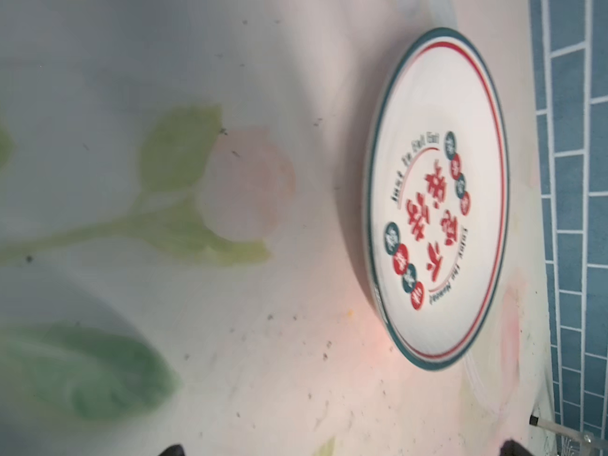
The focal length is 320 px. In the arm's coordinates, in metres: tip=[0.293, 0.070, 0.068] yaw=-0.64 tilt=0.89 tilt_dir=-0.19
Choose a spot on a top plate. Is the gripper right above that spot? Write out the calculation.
Top plate: at (438, 166)
Spot straight below the gripper: (244, 385)
Error right in the image ≈ 0.161 m
Error up in the image ≈ 0.102 m
Image right, in the arm's axes = (cos(yaw), sin(yaw)) = (cos(-0.64), sin(-0.64)) = (0.802, -0.597)
Image up, in the arm's axes = (-sin(yaw), cos(yaw)) = (0.597, 0.802)
Move = error right · image right + error up · image up = 0.161 · (0.802, -0.597) + 0.102 · (0.597, 0.802) = (0.190, -0.014) m
Goal = tip + move = (0.293, 0.070) + (0.190, -0.014) = (0.483, 0.056) m
Distance to move = √(0.190² + (-0.014)²) = 0.191 m
Lined up (within 0.02 m)? 0.191 ≥ 0.02, so no
